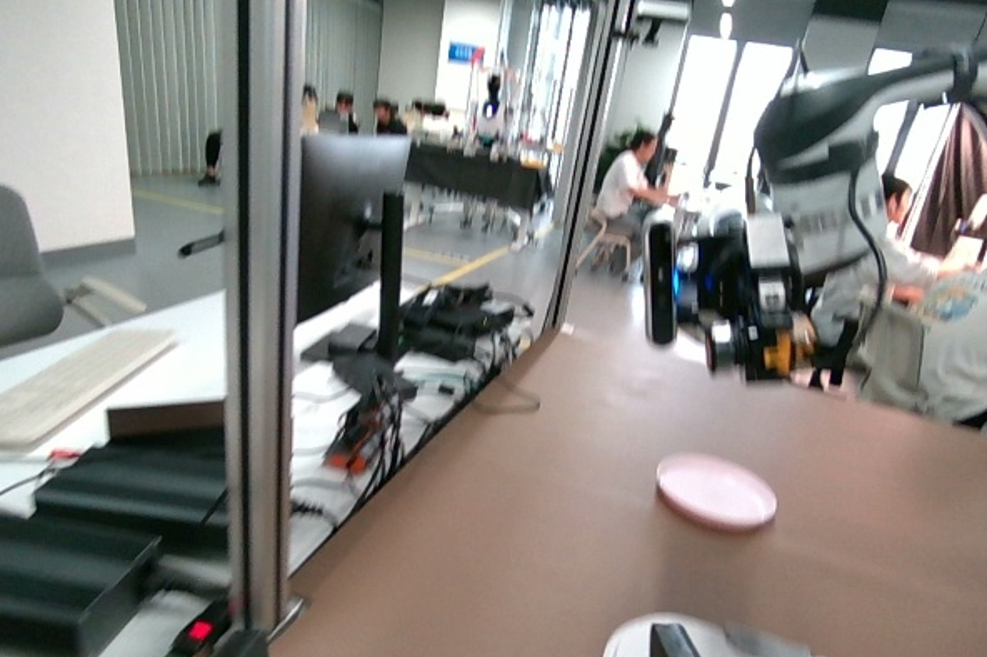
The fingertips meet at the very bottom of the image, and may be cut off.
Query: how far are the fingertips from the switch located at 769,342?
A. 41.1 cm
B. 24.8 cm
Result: A. 41.1 cm
